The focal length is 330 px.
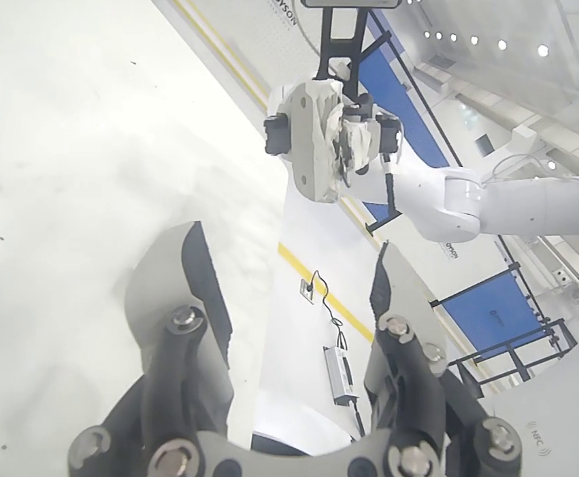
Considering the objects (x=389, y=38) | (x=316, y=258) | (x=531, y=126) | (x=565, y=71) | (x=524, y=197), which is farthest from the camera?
(x=531, y=126)

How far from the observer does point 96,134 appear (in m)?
0.32

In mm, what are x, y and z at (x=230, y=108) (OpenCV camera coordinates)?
(-116, -255, 650)

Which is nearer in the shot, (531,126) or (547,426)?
(547,426)

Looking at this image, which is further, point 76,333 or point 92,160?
point 92,160

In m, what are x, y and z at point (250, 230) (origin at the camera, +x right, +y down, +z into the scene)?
(-0.055, -0.012, 0.473)

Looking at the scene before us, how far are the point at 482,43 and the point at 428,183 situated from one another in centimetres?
740.6

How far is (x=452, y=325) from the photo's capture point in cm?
394.5

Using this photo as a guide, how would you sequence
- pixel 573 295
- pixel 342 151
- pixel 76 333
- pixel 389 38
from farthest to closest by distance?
pixel 573 295 → pixel 389 38 → pixel 76 333 → pixel 342 151

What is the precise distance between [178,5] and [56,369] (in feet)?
10.51

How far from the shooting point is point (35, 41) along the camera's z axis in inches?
12.40

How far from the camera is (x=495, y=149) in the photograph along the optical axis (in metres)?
5.85

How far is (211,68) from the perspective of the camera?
2505 mm

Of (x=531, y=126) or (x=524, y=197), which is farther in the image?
(x=531, y=126)

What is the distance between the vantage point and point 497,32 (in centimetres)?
543.4

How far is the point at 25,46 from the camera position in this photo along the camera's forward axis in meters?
0.30

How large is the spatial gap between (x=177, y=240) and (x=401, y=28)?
7.92m

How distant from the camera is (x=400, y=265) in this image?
0.11 meters

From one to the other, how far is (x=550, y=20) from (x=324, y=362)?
597.2 cm

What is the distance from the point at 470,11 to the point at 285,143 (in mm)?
7563

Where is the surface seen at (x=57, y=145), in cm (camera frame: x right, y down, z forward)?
(-19.5, -7.9, 27.8)

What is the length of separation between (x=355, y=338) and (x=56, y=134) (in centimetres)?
194.8

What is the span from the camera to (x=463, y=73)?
6.19 meters
